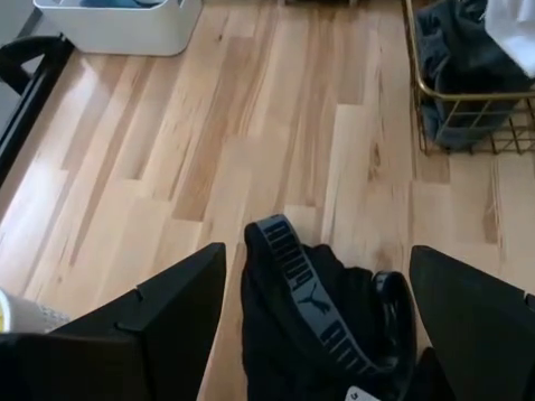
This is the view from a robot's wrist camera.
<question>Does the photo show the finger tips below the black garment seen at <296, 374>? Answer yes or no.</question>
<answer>No</answer>
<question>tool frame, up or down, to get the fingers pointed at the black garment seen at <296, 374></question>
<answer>Down</answer>
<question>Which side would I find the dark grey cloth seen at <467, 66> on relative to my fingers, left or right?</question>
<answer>Right</answer>
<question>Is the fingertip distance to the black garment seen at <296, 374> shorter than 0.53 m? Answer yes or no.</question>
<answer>Yes</answer>
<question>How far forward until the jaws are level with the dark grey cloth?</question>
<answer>Approximately 0.302 m</answer>
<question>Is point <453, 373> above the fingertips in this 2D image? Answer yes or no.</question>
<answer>No</answer>
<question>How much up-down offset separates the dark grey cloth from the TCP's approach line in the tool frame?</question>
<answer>Up by 0.063 m</answer>
